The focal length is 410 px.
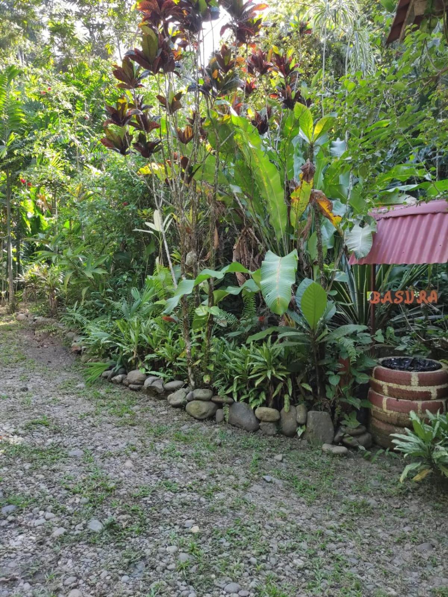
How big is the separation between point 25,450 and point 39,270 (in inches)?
167

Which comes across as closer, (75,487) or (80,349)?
(75,487)

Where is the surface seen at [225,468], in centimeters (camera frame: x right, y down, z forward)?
(1, 111, 264)

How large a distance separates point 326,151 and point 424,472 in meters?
2.49

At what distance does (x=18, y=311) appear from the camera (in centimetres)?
680

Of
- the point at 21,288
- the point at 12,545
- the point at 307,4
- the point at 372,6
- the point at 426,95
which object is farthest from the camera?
the point at 21,288

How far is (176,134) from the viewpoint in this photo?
330 centimetres

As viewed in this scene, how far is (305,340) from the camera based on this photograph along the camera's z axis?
304 cm

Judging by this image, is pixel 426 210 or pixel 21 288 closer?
pixel 426 210

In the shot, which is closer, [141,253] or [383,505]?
[383,505]

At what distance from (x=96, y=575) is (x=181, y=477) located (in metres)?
0.83

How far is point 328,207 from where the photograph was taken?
2787mm

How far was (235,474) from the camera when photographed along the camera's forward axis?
2584 millimetres

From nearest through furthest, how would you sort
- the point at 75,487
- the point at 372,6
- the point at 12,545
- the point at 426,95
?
the point at 12,545, the point at 75,487, the point at 426,95, the point at 372,6

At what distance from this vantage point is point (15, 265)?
7746mm

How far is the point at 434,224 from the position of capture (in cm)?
262

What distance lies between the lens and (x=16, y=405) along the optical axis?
3473 mm

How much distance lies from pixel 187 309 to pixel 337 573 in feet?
7.64

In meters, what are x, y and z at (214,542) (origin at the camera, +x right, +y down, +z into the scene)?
(-0.05, 1.18, 1.96)

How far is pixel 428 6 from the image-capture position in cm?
210

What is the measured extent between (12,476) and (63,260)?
11.8ft

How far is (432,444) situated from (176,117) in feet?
10.4

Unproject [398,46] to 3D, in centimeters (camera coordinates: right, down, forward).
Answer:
(105, -152, 244)
